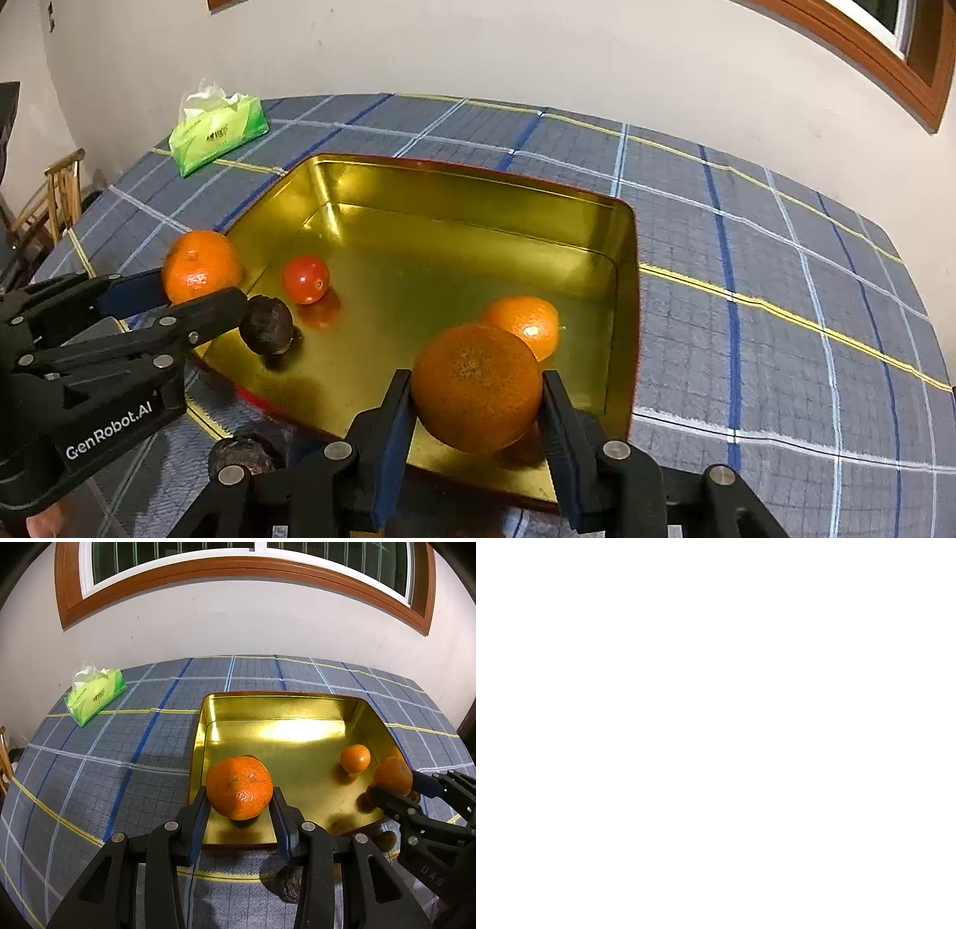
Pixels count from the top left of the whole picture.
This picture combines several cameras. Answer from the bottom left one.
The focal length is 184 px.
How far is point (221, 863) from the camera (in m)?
0.137
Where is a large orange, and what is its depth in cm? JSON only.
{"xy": [239, 788], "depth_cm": 9.5}
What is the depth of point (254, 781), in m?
0.099
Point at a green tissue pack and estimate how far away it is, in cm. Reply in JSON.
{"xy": [95, 696], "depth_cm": 26.4}
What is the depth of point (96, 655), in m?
0.479
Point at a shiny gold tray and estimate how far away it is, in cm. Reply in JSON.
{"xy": [282, 695], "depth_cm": 22.6}
